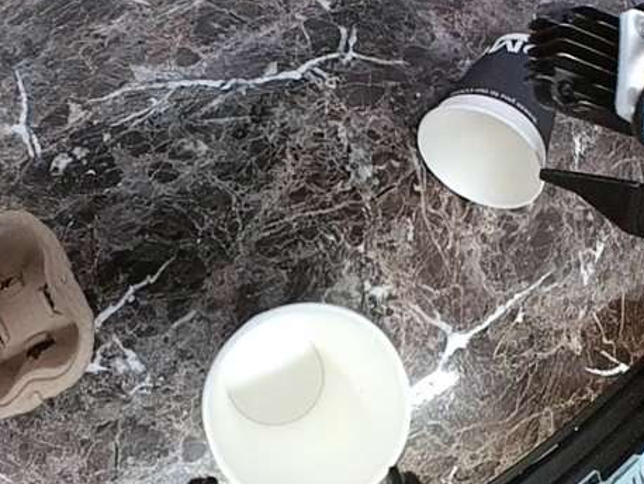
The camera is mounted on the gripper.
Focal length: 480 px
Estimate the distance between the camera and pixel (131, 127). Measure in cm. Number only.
29.2
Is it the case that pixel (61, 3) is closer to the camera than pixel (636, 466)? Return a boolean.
True
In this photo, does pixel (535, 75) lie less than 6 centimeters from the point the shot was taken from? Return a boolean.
False
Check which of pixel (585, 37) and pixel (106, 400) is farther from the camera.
pixel (106, 400)
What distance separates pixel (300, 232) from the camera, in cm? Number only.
30.8
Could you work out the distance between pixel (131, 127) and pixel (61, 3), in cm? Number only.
12.2
